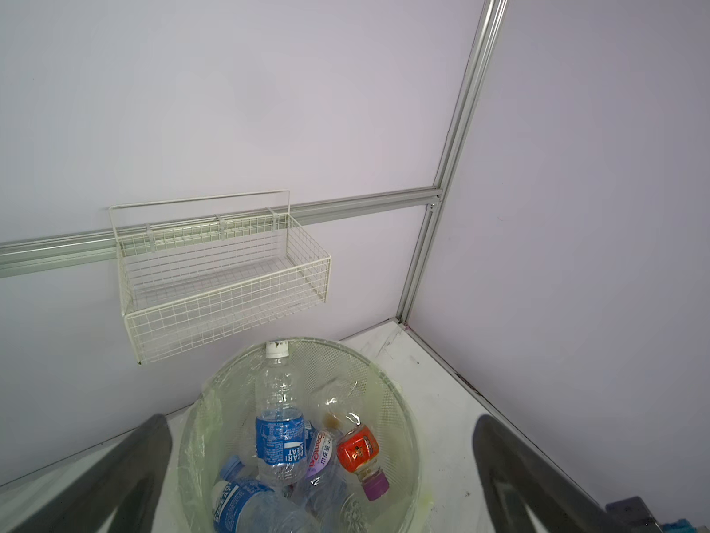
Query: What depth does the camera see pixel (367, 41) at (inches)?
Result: 19.4 in.
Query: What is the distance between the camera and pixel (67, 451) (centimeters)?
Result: 50.2 cm.
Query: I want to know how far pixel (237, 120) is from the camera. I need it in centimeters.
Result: 41.9 cm.
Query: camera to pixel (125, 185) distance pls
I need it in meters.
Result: 0.369 m.
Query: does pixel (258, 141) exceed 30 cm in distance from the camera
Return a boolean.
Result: True
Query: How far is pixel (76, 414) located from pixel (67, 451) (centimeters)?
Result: 8.7 cm.
